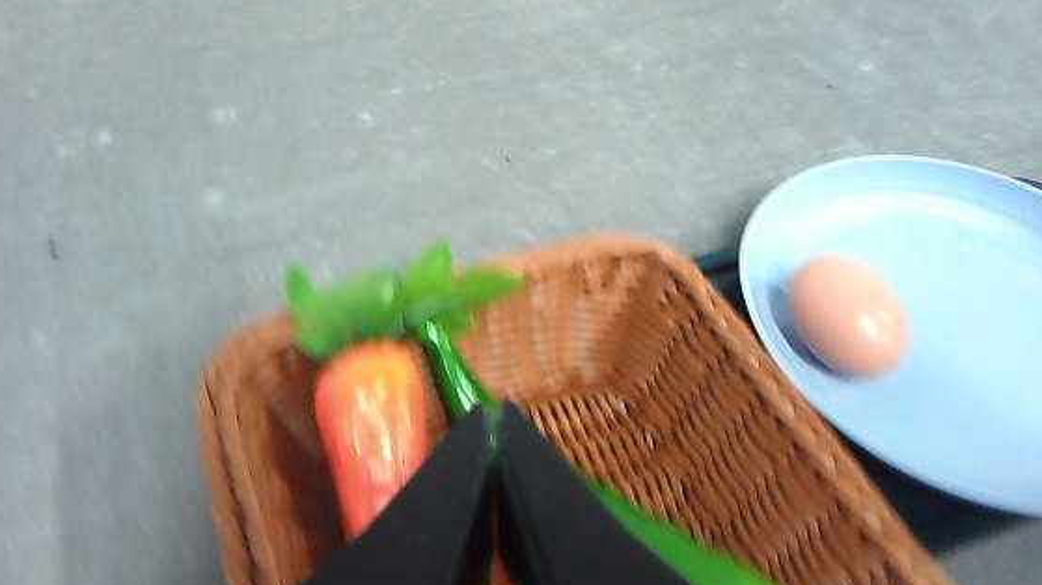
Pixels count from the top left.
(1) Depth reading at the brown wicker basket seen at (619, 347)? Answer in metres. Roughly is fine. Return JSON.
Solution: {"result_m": 0.36}
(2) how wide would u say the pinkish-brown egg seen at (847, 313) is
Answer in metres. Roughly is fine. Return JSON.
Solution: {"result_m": 0.06}
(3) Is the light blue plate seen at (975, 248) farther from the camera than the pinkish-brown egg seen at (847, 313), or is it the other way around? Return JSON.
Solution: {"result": "light blue plate"}
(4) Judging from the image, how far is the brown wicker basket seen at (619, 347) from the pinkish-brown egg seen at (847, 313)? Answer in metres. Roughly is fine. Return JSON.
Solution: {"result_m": 0.10}
